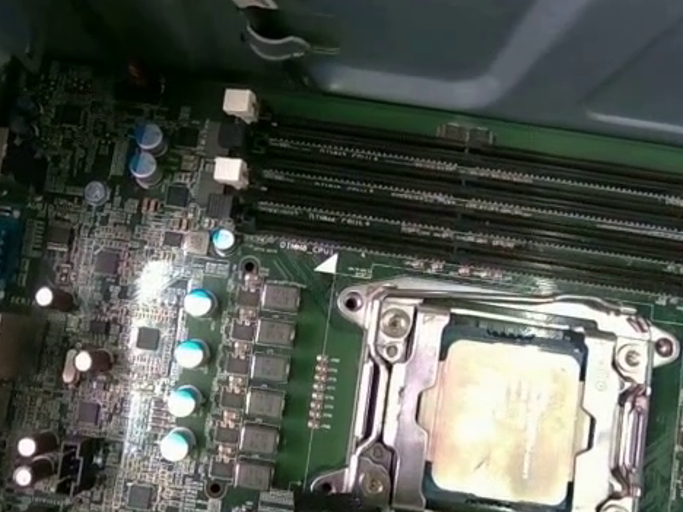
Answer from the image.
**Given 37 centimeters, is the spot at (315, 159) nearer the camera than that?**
Yes.

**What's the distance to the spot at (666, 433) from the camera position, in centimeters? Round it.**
About 18 centimeters.

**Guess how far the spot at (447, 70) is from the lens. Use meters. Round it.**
About 0.17 meters.

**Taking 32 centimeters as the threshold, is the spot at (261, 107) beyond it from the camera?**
No.

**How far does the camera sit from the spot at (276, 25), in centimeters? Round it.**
About 16 centimeters.

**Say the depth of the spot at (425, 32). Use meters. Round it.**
About 0.15 meters.

